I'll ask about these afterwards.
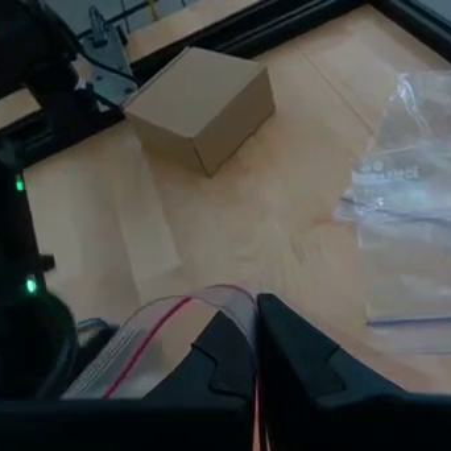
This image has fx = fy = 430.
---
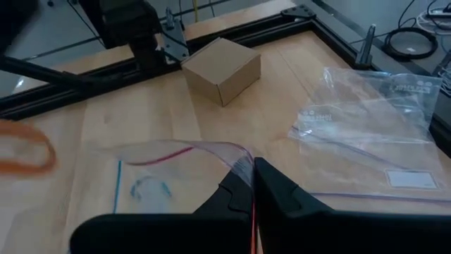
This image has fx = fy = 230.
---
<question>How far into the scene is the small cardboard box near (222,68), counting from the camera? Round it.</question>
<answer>Roughly 40 centimeters from the viewpoint.</answer>
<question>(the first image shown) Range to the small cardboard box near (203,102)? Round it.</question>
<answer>Close to 39 centimeters.</answer>
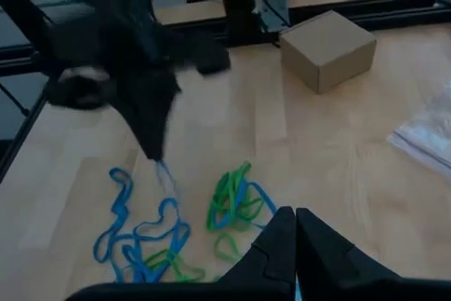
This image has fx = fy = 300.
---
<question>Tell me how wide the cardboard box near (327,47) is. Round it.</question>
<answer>My estimate is 13 centimeters.</answer>
